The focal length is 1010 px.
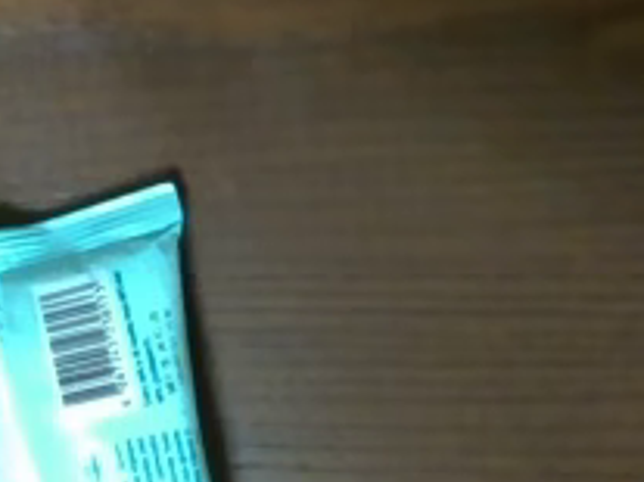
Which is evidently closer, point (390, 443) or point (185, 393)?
point (185, 393)

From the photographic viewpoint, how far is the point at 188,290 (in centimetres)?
22.1

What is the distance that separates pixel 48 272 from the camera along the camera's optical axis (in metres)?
0.204

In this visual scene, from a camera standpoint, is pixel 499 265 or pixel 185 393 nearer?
pixel 185 393

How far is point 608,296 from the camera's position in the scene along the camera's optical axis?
233 millimetres

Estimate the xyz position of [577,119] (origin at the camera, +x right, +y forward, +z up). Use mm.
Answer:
(50, 229, 25)

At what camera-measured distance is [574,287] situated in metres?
0.232

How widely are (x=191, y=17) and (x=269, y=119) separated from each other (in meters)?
0.027

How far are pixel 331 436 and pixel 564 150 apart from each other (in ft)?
0.252

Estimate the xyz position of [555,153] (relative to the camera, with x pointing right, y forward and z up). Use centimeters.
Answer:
(4.6, 22.9, 1.8)

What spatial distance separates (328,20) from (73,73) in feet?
0.180

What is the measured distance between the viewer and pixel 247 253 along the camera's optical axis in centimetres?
22.1

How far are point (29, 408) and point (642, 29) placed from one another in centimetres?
14.6

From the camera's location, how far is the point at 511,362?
0.231 meters

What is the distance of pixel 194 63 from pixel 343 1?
1.31 inches

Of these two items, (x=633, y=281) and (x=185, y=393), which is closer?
(x=185, y=393)

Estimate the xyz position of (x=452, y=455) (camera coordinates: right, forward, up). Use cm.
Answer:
(2.6, 23.1, -4.6)

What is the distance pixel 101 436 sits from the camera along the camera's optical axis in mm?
199

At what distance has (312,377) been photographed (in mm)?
226

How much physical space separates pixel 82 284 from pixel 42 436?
3.2cm

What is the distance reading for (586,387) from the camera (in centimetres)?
23.4
